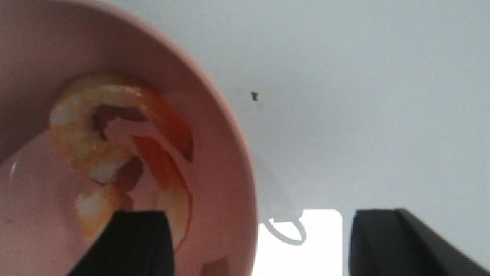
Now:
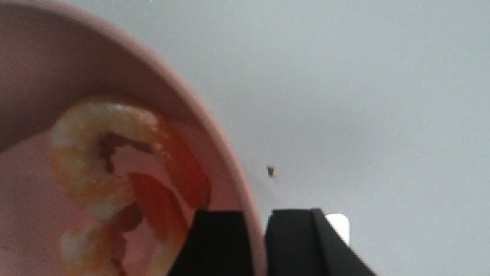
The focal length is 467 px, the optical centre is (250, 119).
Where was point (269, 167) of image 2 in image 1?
[253, 93]
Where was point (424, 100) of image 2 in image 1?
[387, 34]
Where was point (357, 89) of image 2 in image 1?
[329, 25]
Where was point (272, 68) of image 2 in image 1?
[255, 5]
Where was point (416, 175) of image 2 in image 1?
[381, 100]
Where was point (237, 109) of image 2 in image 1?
[225, 42]
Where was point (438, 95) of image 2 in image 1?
[399, 30]
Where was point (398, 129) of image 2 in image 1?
[365, 60]
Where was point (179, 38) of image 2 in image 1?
out of view
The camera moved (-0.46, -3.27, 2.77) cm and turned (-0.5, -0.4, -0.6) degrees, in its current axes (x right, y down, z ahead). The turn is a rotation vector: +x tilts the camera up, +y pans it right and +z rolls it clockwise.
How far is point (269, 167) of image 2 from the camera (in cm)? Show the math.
In image 1: (253, 93)
Lens distortion: small
Corrected for the turn = (253, 93) rotated by (0.5, 0.4, 0.6) degrees = (257, 89)
Shift in y = 89 - 167 = -78 px
Pixels from centre = 89 - 119 = -30 px
Depth = (focal length × move down - pixels from centre × move ahead) / shift = (467 × (-3.27) - (-30) × 2.77) / (-78) = (-1527.09 - (-83.1)) / (-78) = -1443.99 / (-78) = 18.5 cm
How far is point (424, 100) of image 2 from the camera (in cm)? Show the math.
In image 1: (387, 34)
Lens distortion: small
Corrected for the turn = (387, 34) rotated by (0.5, 0.4, 0.6) degrees = (392, 31)
Shift in y = 31 - 100 = -69 px
Pixels from centre = 31 - 119 = -88 px
Depth = (focal length × move down - pixels from centre × move ahead) / shift = (467 × (-3.27) - (-88) × 2.77) / (-69) = (-1527.09 - (-243.76)) / (-69) = -1283.33 / (-69) = 18.6 cm
